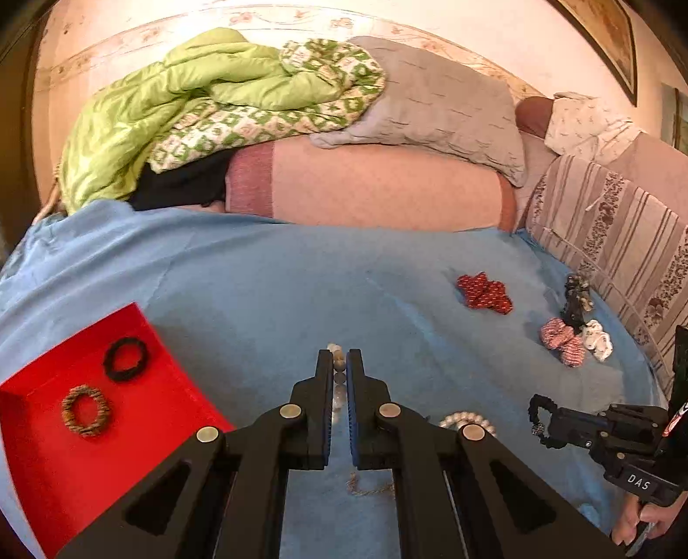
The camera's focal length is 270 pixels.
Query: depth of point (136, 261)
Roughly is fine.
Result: 33 centimetres
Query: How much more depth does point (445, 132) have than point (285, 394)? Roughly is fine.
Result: 33 centimetres
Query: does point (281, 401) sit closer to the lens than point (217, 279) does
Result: yes
